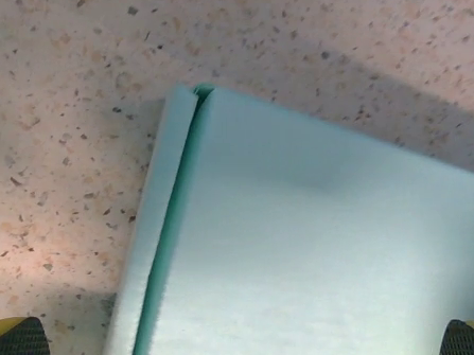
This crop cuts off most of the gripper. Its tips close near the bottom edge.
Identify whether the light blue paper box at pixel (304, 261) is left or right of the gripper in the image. right
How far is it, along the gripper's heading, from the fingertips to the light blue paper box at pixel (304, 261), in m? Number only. 0.036
